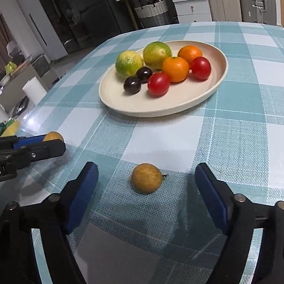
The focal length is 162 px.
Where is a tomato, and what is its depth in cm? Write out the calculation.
Location: (159, 84)
Edges: (152, 96), (164, 73)
Apparent size = √((164 − 152)² + (96 − 73)²) = 26 px
Real size ≈ 3.5 cm
Depth = focal length × real size ÷ apparent size = 162 × 3.5 ÷ 26 = 21.8 cm
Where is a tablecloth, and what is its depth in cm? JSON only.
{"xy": [257, 143], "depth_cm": 13.0}
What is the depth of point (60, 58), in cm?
255.2
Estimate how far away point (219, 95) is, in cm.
18.7
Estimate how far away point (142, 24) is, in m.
1.560
